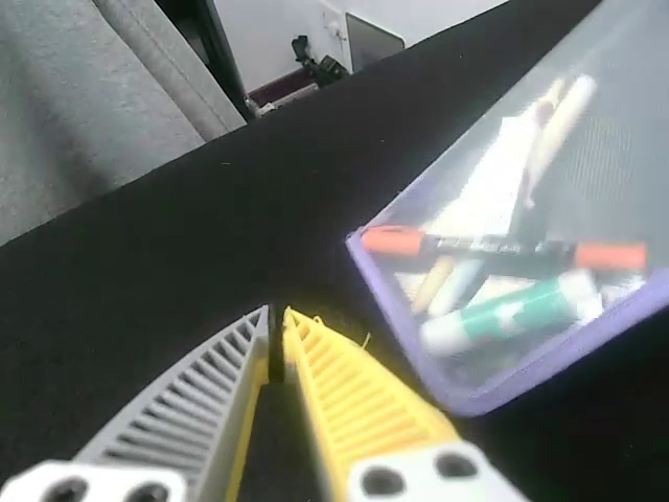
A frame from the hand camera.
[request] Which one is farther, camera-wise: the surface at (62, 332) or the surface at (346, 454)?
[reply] surface at (62, 332)
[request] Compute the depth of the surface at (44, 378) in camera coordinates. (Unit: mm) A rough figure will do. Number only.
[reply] 301
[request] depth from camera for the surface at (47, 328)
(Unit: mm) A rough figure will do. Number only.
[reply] 326
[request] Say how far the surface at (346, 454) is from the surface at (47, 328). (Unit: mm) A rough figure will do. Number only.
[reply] 312
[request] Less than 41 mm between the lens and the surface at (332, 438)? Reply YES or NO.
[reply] NO
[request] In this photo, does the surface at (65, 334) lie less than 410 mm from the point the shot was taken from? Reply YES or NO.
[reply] YES
